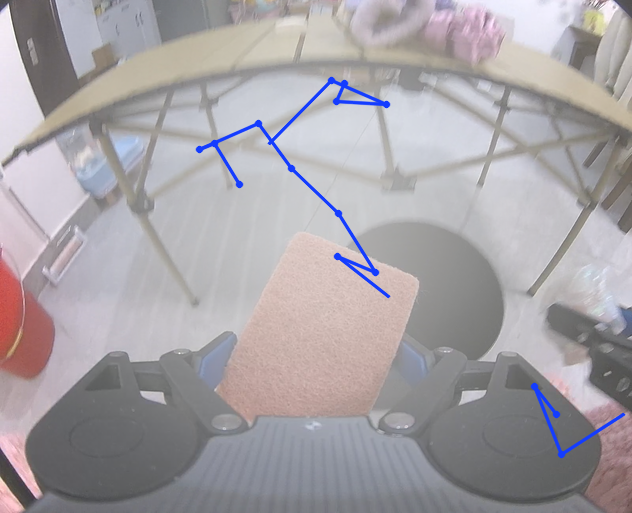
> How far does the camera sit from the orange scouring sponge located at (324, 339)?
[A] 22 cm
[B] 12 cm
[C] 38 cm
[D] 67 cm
B
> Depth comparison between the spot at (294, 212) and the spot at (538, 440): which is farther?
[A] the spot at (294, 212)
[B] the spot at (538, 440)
A
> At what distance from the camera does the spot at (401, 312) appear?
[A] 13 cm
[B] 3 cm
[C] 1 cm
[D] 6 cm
A
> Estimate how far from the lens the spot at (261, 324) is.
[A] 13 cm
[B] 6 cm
A
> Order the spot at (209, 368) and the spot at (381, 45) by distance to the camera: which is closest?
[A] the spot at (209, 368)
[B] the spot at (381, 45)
A
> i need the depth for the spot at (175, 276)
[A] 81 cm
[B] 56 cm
B
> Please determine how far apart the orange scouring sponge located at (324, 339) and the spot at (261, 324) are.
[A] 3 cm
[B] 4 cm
A
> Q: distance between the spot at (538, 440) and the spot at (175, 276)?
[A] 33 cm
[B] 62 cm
B
